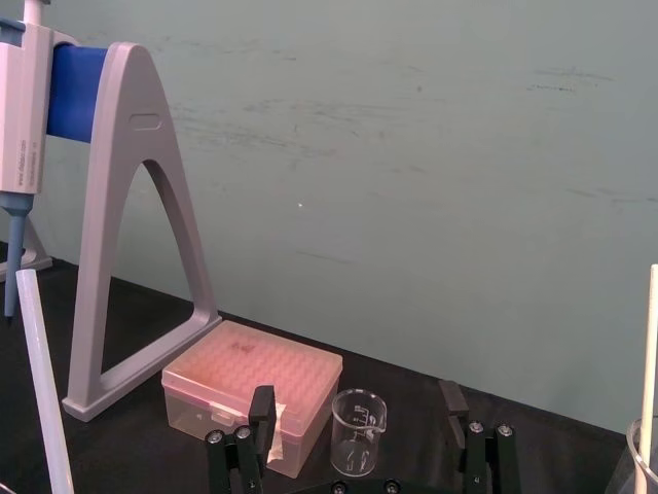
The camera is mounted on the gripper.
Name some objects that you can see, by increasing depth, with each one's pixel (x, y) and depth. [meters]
1. white and blue micropipette: [26, 46], 0.277 m
2. gray pipette stand: [133, 125], 0.285 m
3. pink pipette tip box: [212, 385], 0.288 m
4. small glass beaker: [359, 415], 0.301 m
5. gray pipette stand: [35, 256], 0.517 m

